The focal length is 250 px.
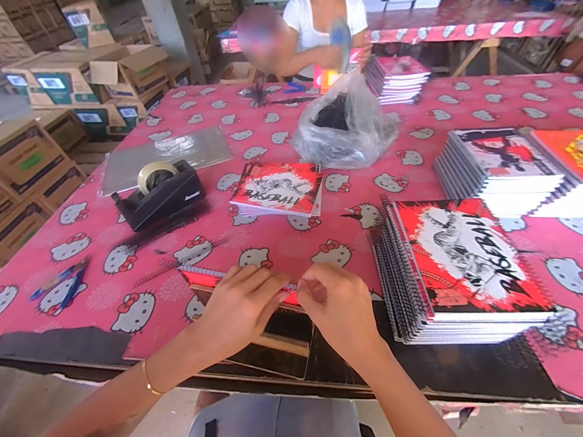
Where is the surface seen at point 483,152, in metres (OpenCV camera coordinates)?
(0.456, -0.157, 0.589)

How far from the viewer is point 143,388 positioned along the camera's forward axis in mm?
296

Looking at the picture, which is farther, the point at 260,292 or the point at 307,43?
the point at 307,43

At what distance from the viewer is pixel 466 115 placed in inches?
37.03

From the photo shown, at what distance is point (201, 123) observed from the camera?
40.68 inches

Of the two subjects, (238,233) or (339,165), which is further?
(339,165)

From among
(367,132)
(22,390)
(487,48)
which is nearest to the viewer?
(367,132)

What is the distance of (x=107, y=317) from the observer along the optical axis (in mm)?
501

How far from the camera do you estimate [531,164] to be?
21.62 inches

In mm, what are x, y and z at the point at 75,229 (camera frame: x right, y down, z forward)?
(-589, 29, 675)

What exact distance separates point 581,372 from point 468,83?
46.45 inches

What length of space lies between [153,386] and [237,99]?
1.148 metres

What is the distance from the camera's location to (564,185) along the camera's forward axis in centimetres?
53.0

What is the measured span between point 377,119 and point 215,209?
0.523 meters

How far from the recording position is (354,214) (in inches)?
25.20

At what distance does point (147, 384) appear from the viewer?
297 millimetres

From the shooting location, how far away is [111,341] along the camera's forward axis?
1.544 ft

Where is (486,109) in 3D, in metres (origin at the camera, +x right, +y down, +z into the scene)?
(0.750, -0.420, 0.953)

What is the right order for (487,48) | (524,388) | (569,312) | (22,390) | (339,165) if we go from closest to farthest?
1. (524,388)
2. (569,312)
3. (339,165)
4. (22,390)
5. (487,48)

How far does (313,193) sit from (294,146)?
27.5 centimetres

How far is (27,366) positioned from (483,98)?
62.60 inches

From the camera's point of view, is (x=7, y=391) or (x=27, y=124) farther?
(x=27, y=124)

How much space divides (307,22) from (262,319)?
1367 millimetres
